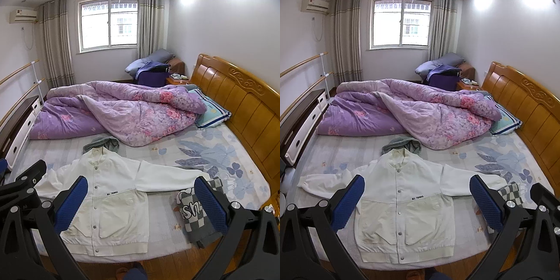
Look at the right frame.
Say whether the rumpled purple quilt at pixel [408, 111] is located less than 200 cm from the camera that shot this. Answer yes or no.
yes
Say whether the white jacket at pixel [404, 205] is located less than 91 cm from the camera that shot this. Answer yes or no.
yes
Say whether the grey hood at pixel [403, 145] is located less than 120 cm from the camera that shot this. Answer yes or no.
yes
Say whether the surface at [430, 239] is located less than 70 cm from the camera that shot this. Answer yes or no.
yes
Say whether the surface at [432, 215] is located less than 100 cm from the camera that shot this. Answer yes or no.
yes
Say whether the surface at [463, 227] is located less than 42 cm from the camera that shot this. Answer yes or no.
no
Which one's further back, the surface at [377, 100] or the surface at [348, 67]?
The surface at [348, 67] is farther.
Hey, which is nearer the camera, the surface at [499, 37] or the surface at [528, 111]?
The surface at [528, 111] is nearer.
